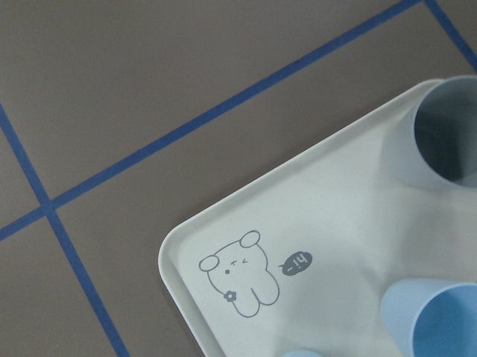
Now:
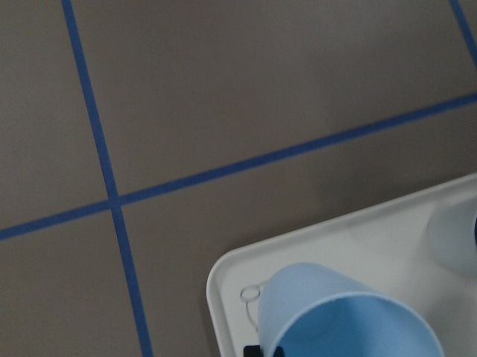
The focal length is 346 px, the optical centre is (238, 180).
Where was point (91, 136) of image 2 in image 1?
[7, 144]
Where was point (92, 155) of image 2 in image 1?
[13, 163]
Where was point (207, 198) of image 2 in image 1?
[142, 178]
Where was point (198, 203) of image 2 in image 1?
[134, 185]
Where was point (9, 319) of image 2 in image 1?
out of view
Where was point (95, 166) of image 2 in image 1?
[19, 175]
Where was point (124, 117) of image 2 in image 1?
[36, 115]
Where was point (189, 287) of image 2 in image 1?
[145, 274]
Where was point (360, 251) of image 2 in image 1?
[315, 192]
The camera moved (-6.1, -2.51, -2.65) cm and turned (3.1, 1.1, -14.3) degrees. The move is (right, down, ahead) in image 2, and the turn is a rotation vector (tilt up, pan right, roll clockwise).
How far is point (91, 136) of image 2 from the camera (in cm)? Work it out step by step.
In image 1: (7, 144)
Lens distortion: small
With the camera's turn undone = (7, 144) rotated by (-3.1, -1.1, 14.3) degrees = (13, 105)
Disparity in x = 13 - 91 = -78 px
Pixels from centre = 13 - 238 = -225 px
Depth = (focal length * move right - pixels from centre * move ahead) / disparity = (346 * (-6.1) - (-225) * (-2.65)) / (-78) = (-2110.6 - 596.25) / (-78) = -2706.85 / (-78) = 34.7 cm
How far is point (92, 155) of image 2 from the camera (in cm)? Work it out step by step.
In image 1: (13, 163)
Lens distortion: small
With the camera's turn undone = (13, 163) rotated by (-3.1, -1.1, 14.3) degrees = (14, 125)
Disparity in x = 14 - 92 = -78 px
Pixels from centre = 14 - 238 = -224 px
Depth = (focal length * move right - pixels from centre * move ahead) / disparity = (346 * (-6.1) - (-224) * (-2.65)) / (-78) = (-2110.6 - 593.6) / (-78) = -2704.2 / (-78) = 34.7 cm
